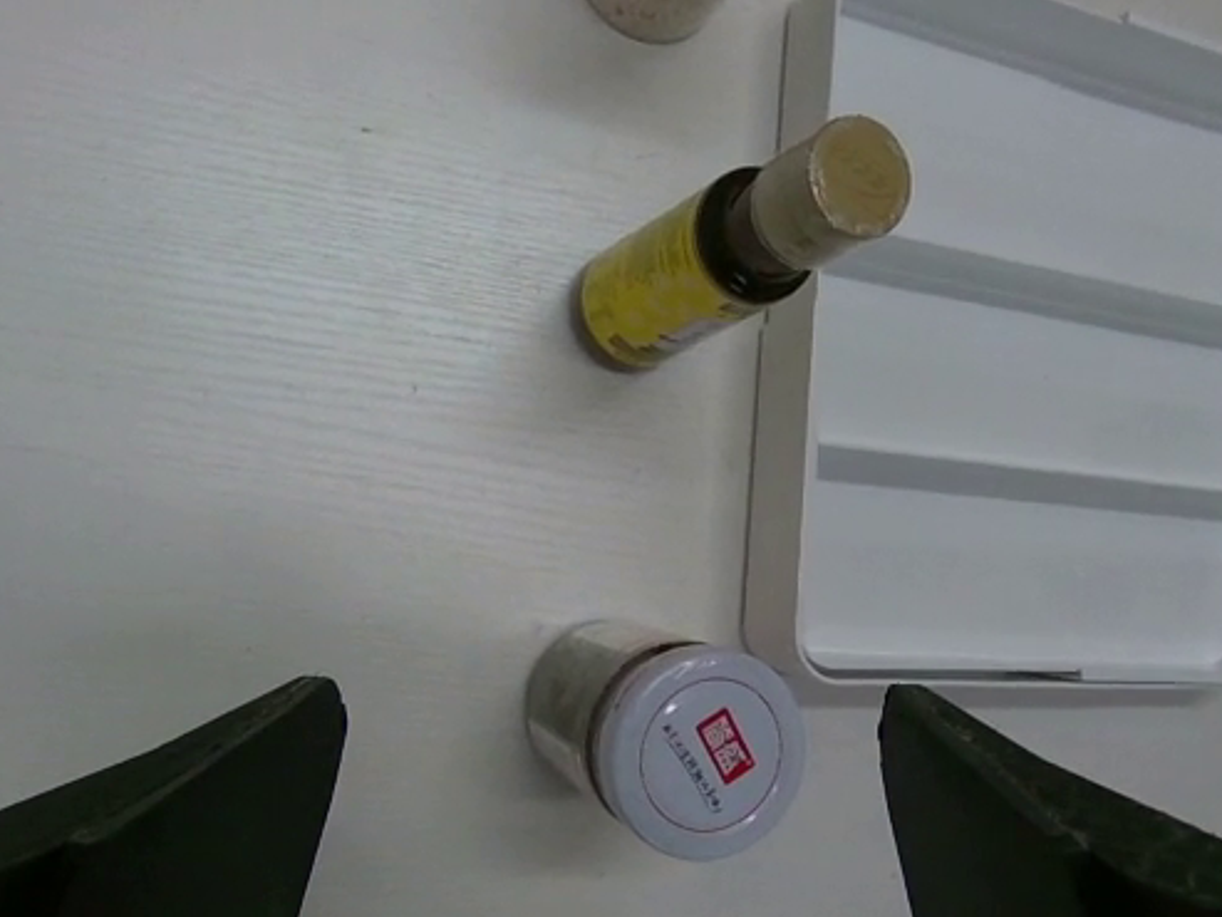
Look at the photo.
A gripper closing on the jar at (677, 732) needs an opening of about 0.056 m.
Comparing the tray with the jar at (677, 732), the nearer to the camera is the jar.
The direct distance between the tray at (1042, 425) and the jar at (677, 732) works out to 0.253 m.
